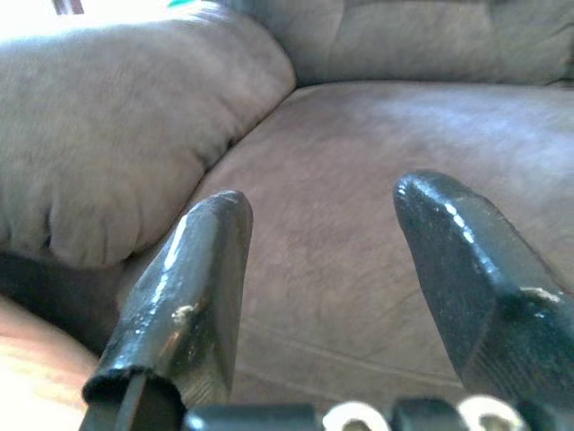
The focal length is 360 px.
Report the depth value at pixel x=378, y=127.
390 mm
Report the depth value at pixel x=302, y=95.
561 mm
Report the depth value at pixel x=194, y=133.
342 mm
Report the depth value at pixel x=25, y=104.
249 mm
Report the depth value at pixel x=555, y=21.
548 mm
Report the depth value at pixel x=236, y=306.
76 mm
